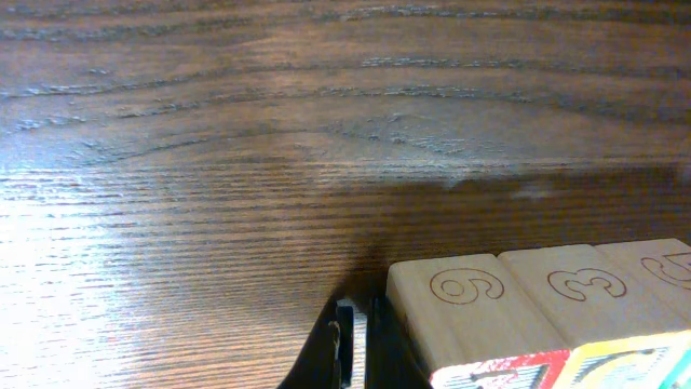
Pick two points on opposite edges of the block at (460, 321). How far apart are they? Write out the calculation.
Actual size: about 3.2 cm
Opposite edges: (402, 321), (547, 321)
Size in the image = 547 - 402 = 145 px
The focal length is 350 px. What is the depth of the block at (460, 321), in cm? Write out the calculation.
Depth = focal length * actual size / size in the image = 350 * 3.2 / 145 = 7.7 cm
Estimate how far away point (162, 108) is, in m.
0.064
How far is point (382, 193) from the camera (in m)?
0.080
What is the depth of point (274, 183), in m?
0.075
